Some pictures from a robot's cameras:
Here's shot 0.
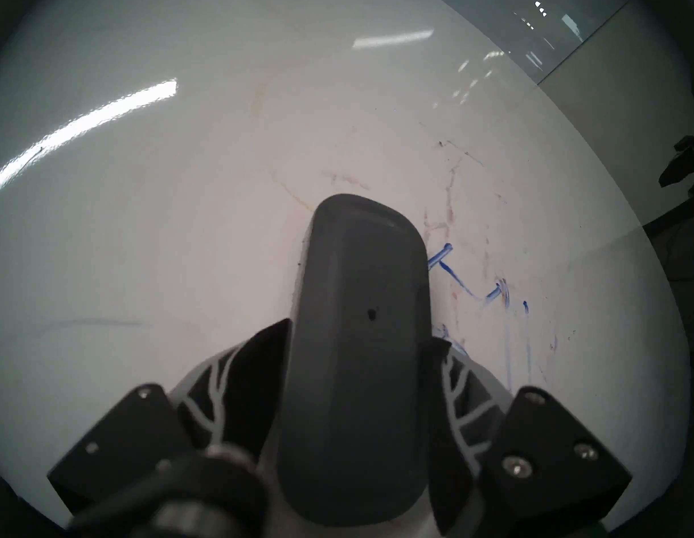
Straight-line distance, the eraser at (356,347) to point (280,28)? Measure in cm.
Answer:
Looks like 24.5 cm.
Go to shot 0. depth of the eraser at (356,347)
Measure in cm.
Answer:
Around 9.4 cm.
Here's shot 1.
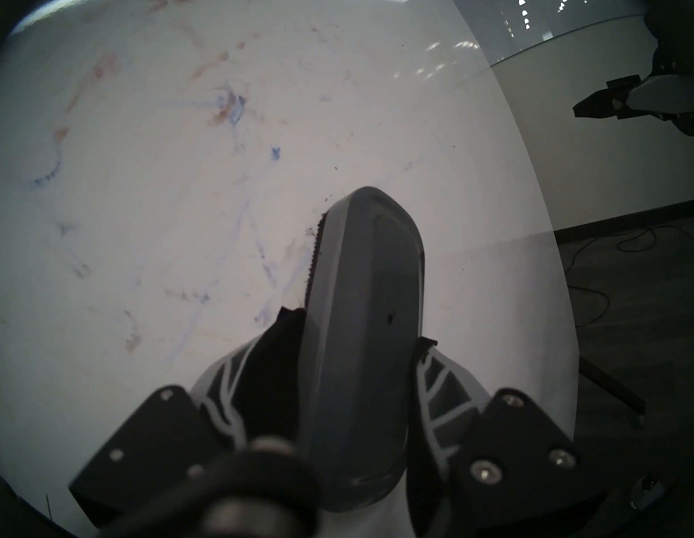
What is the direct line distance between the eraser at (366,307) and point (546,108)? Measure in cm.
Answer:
I get 197.2 cm.
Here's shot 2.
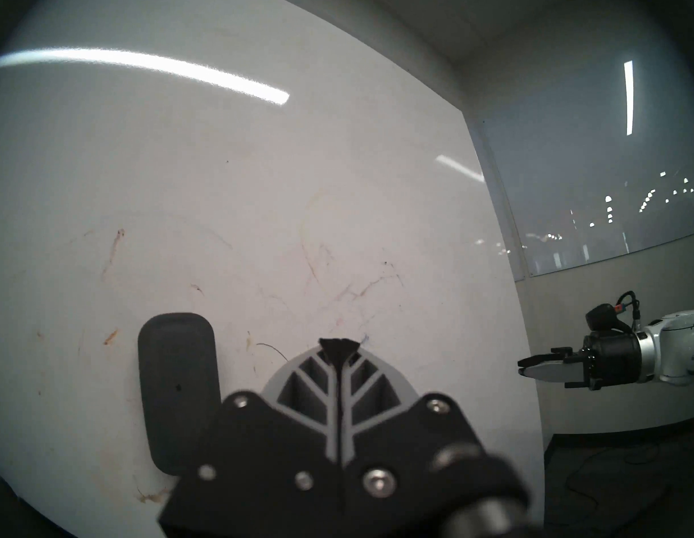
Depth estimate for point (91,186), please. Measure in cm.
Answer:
Its depth is about 21.1 cm.
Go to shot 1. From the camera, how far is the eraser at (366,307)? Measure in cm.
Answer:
It's roughly 11.2 cm from the lens.
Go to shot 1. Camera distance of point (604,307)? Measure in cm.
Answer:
Point (604,307) sits about 129.1 cm away.
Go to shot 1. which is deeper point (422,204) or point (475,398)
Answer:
The farther one is point (422,204).
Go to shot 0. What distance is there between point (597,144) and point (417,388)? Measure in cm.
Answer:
Around 211.9 cm, point to point.
